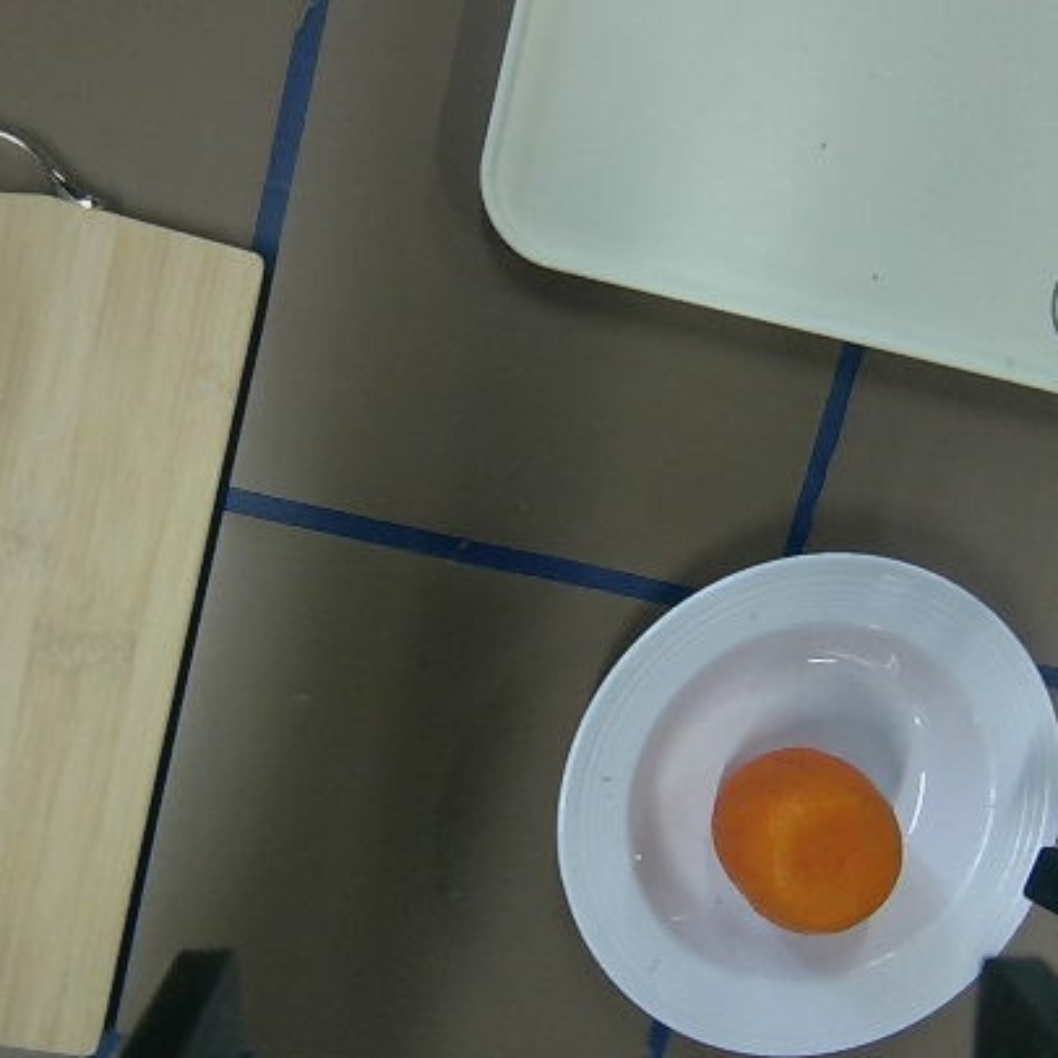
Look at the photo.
Would the round white plate at pixel (863, 657) slide through a gap that the orange at pixel (803, 827) only barely fits through?
=> no
Reading the photo right to left like a line of Arabic text, do you come to the round white plate at pixel (863, 657) before or after the photo's centre?
=> before
If a gripper can open just wide enough to grasp the round white plate at pixel (863, 657), can it open wide enough to grasp the orange at pixel (803, 827)?
=> yes
